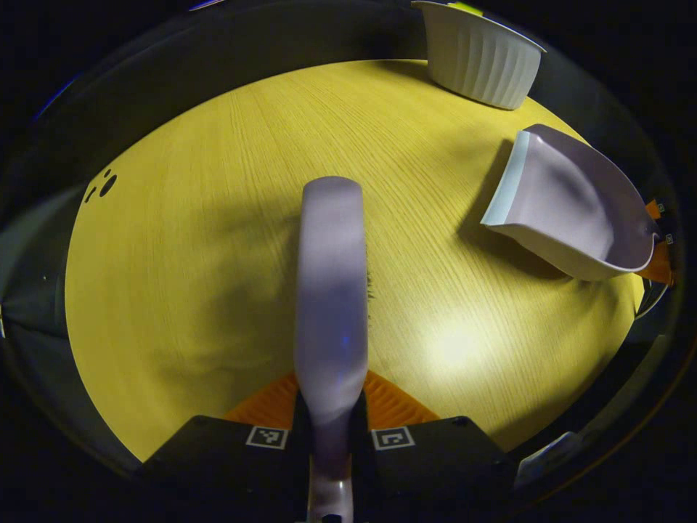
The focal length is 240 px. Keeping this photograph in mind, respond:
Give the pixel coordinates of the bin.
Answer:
(481,58)

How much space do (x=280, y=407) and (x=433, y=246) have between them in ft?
0.56

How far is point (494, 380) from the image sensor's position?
0.520 feet

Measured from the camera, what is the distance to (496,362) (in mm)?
163

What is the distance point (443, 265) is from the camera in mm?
183

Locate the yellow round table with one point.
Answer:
[190, 290]

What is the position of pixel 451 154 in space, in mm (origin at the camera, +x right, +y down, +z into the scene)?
(117, -134, 215)

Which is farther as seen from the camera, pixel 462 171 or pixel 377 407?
pixel 462 171

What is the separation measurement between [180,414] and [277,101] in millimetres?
451

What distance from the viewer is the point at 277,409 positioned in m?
0.08

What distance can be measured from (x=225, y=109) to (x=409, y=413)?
1.353 feet

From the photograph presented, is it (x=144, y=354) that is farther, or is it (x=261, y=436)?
(x=144, y=354)

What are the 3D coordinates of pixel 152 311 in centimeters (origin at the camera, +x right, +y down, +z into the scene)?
(-19.9, 5.7, 17.0)

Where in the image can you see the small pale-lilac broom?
[332, 290]

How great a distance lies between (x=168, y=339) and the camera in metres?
0.16

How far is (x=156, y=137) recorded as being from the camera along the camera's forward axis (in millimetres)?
228

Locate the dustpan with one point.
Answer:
(571, 219)

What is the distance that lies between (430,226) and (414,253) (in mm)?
34

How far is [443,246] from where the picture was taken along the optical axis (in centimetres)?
18.8

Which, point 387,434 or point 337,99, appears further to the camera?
point 337,99

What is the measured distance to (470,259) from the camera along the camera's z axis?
18.5 centimetres
